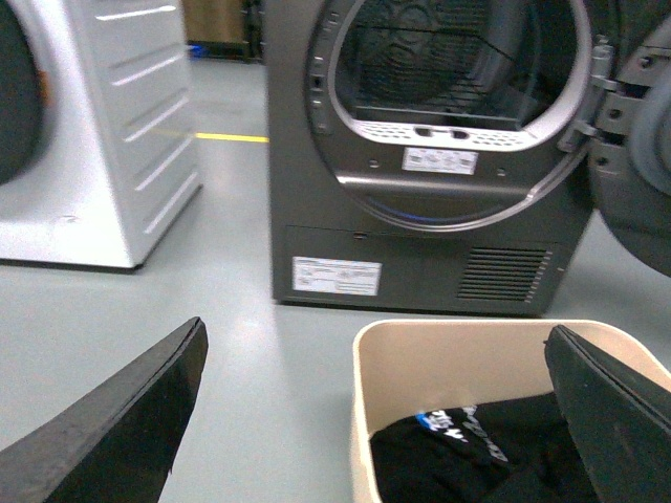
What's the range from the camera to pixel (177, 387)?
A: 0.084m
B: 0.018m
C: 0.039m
A
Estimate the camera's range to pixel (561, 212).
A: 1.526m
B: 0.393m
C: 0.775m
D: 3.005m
C
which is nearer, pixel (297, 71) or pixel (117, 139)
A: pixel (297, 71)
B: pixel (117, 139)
A
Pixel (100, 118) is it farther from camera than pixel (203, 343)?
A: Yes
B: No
A
